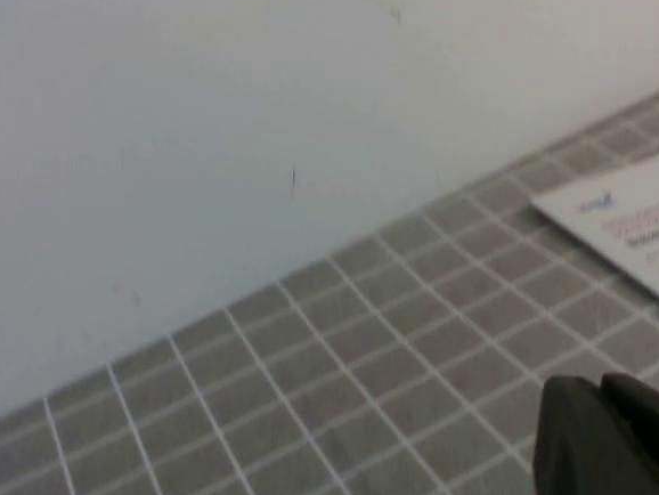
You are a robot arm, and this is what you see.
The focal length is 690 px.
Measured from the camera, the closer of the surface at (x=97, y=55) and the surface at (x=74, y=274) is the surface at (x=97, y=55).
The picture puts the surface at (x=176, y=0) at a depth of 441 mm.
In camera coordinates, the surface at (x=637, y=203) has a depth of 624 mm.
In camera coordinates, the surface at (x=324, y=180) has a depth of 576 mm.
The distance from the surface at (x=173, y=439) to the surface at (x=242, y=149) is 218 mm.
